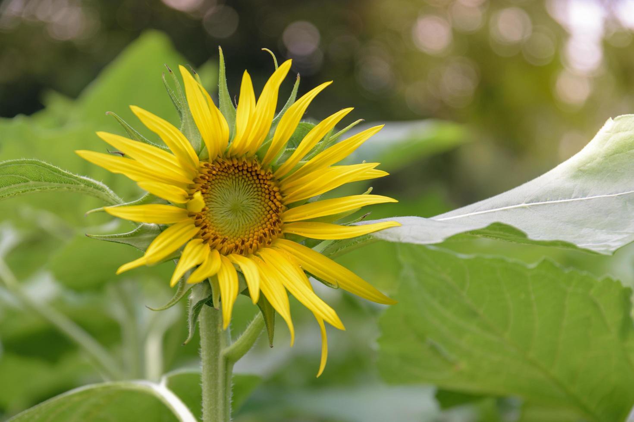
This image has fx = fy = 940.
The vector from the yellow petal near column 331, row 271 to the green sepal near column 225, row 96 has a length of 3.6in.
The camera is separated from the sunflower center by 17.1in.
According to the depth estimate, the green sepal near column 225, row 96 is 16.2in from the camera.
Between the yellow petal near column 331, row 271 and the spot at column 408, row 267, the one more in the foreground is the yellow petal near column 331, row 271.
